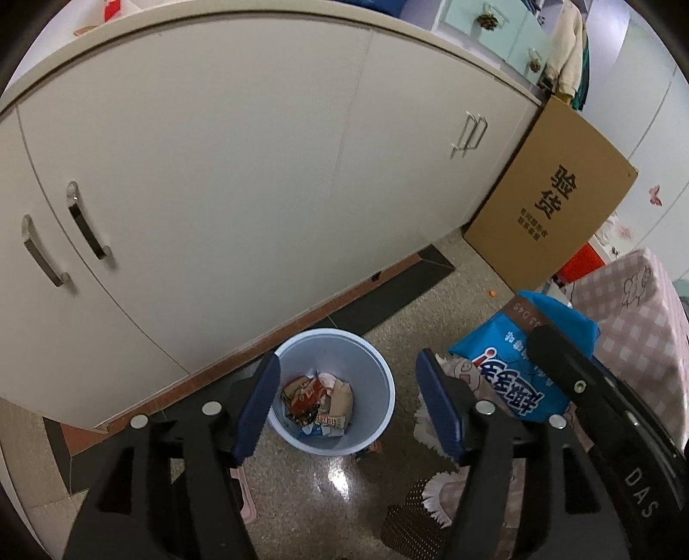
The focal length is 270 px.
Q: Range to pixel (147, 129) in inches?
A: Roughly 6.1in
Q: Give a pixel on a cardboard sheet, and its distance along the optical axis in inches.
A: (556, 202), 29.6in
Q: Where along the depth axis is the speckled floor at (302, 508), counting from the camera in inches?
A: Roughly 19.7in
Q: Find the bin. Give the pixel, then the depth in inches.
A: (373, 438), 16.4in
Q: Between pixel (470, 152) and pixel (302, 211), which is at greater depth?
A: Pixel (470, 152)
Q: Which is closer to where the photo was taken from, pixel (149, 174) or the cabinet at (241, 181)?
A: Pixel (149, 174)
